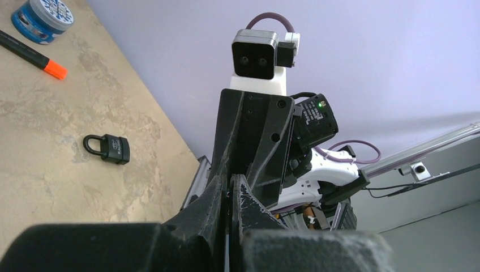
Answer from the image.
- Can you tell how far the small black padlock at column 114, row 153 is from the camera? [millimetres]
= 470
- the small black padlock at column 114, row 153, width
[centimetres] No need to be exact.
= 5
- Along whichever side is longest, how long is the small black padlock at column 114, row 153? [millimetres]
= 87
